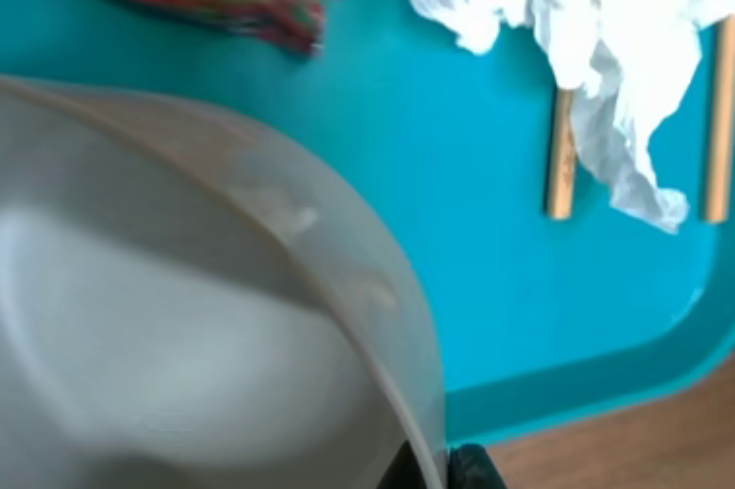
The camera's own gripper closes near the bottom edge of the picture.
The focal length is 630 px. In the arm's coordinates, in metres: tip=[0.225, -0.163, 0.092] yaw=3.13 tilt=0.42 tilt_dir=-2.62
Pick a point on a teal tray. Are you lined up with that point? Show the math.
Teal tray: pixel (594, 307)
Going straight down, the gripper lands at: (319, 281)
Error right in the image ≈ 0.096 m
Error up in the image ≈ -0.020 m
Image right, in the arm's axes = (cos(yaw), sin(yaw)) = (cos(3.13), sin(3.13)) = (-1.000, 0.012)
Image up, in the arm's axes = (-sin(yaw), cos(yaw)) = (-0.012, -1.000)
Move = error right × image right + error up × image up = 0.096 × (-1.000, 0.012) + (-0.020) × (-0.012, -1.000) = (-0.096, 0.021) m
Target = tip + move = (0.225, -0.163) + (-0.096, 0.021) = (0.129, -0.142) m
Length of the move = √((-0.096)² + 0.021²) = 0.098 m
Lined up (within 0.02 m)? 0.098 ≥ 0.02, so no
